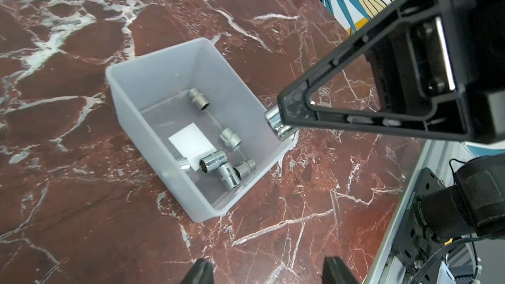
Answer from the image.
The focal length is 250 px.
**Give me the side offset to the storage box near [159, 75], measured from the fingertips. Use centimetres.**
Roughly 10.9 centimetres left.

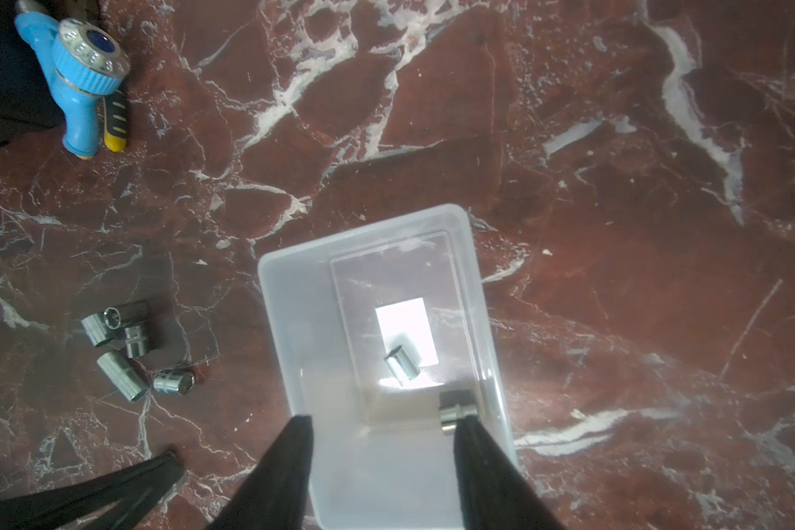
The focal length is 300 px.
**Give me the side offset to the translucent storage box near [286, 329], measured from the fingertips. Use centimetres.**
Roughly 5.3 centimetres left.

